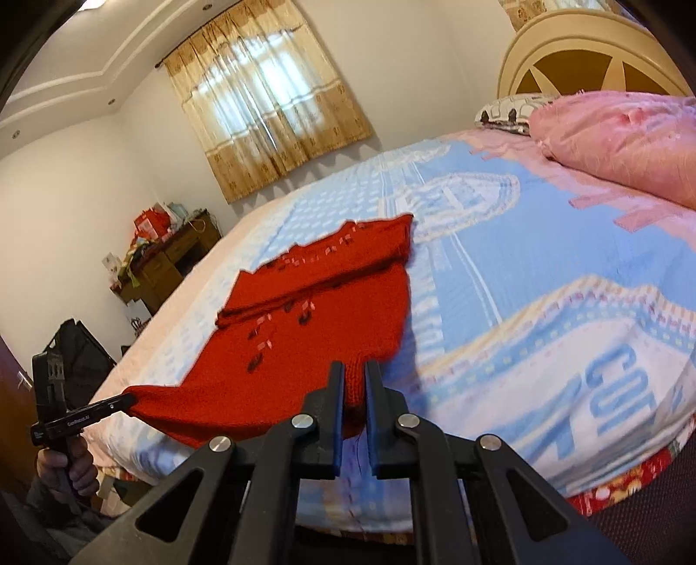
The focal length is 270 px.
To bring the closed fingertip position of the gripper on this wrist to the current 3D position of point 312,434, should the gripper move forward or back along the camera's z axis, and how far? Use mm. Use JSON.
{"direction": "back", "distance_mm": 54}

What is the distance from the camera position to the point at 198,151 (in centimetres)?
200.4

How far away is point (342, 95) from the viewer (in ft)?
5.547

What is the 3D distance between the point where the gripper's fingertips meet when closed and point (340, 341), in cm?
14.1

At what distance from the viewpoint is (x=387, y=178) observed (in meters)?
0.797

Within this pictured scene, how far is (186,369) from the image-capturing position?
0.404m

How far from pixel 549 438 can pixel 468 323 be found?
0.120 m

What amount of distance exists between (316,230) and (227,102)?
2.134m

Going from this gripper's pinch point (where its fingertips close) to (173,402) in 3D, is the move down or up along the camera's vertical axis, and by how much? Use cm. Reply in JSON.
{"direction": "down", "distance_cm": 8.4}

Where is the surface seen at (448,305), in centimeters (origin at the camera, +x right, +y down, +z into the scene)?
(9.2, 0.6, 24.0)

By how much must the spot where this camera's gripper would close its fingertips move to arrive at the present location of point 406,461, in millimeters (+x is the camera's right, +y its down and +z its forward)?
(15, 10, -64)

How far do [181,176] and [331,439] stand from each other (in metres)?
3.007

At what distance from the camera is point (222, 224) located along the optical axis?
249.3 centimetres

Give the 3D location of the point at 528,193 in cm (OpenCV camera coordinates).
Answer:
(32.7, -19.4, 38.4)

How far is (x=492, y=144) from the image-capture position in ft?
2.345

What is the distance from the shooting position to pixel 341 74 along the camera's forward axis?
159.2 centimetres

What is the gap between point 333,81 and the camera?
5.296ft

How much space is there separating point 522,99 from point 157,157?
3128 millimetres

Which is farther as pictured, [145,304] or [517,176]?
[145,304]

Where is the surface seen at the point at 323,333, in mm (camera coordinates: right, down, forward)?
(-30, 38, 298)

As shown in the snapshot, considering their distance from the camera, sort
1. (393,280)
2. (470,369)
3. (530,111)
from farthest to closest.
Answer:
(530,111), (393,280), (470,369)

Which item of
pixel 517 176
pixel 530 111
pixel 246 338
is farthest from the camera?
pixel 530 111

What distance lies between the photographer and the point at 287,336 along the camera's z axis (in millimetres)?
325

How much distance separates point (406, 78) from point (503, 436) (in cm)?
238.2

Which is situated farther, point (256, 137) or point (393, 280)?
point (256, 137)

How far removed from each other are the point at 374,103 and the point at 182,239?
201.8cm

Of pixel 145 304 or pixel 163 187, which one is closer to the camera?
pixel 145 304
